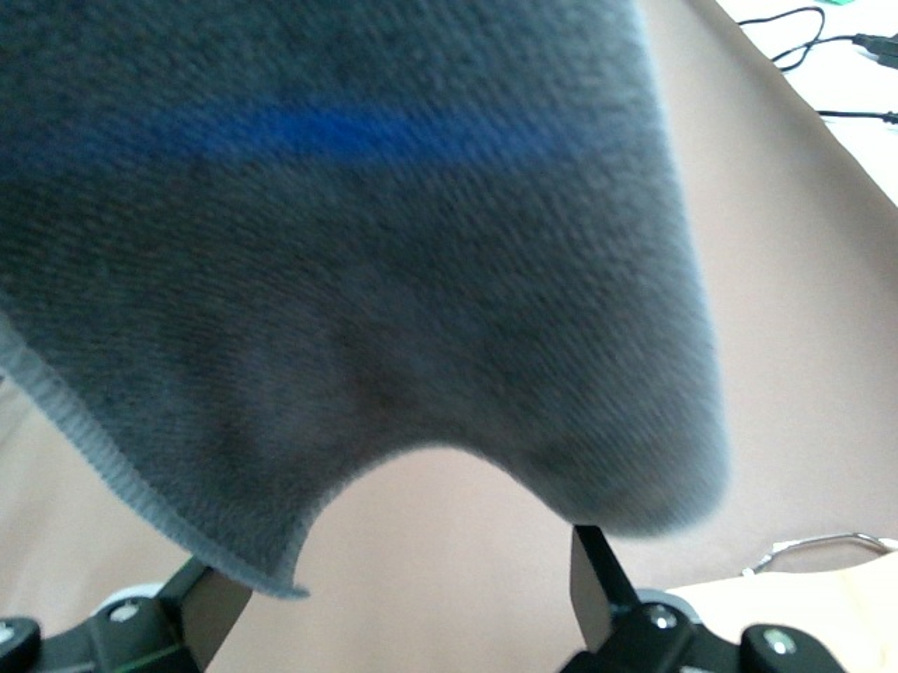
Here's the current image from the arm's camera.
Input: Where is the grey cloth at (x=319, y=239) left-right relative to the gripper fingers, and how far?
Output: Close to 1.9 cm left.
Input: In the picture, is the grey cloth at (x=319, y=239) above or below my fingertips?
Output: The grey cloth at (x=319, y=239) appears above the fingertips in the picture.
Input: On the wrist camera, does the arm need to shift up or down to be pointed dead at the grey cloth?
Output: Needs to go up.
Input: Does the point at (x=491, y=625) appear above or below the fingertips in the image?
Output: In the image, the point at (x=491, y=625) is below the fingertips.
